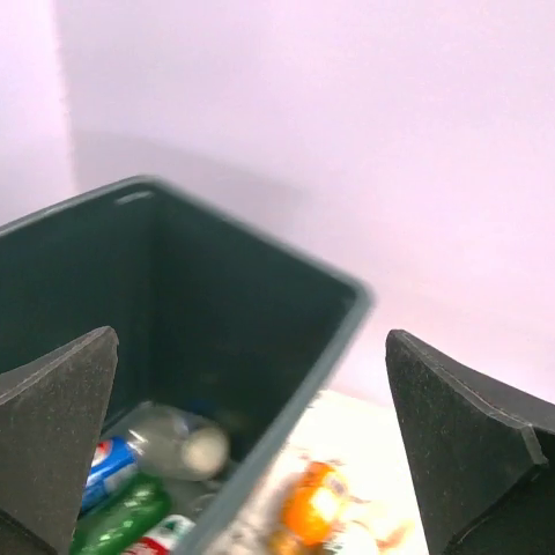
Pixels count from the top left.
What would the camera-frame (x right, y down, z forward) coordinates of the blue label be, in cm, if you shifted the origin to the gripper's fingertips?
(-16.1, 17.2, 33.1)
